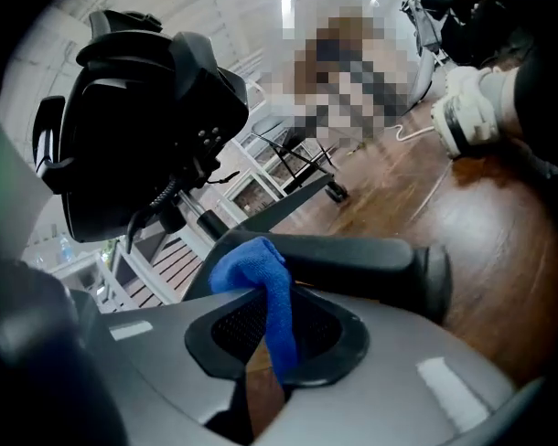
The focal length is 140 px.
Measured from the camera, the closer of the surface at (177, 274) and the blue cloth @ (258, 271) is the blue cloth @ (258, 271).
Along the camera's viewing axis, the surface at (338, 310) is 6 cm out.
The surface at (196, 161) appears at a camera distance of 29 cm.
